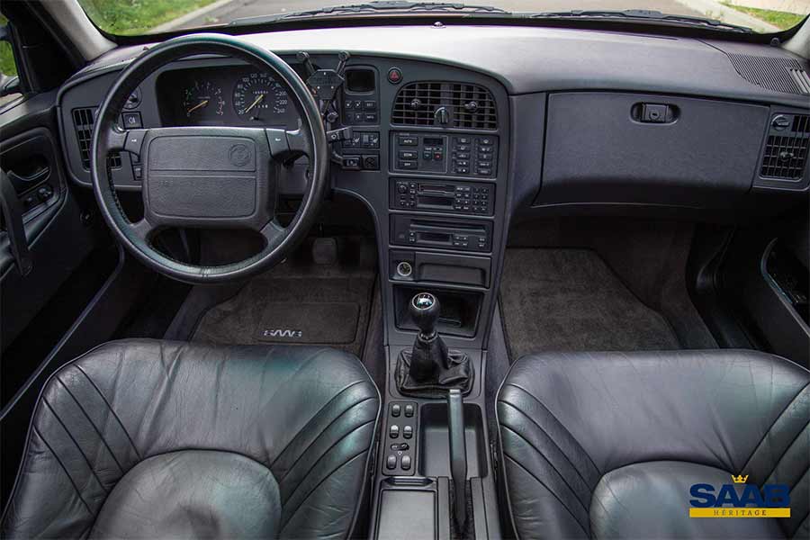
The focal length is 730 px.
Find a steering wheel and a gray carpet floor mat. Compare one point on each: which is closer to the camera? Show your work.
Steering wheel: at (210, 166), depth ~ 116.4 cm
Gray carpet floor mat: at (574, 306), depth ~ 179.0 cm
Comparison: 116.4 < 179.0
Closer to the camera: steering wheel
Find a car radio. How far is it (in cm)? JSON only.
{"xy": [442, 196], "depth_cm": 133.9}
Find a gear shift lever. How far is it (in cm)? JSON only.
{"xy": [430, 355], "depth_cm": 126.0}
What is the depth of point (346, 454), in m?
1.02
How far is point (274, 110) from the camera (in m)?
1.38
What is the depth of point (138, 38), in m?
1.55
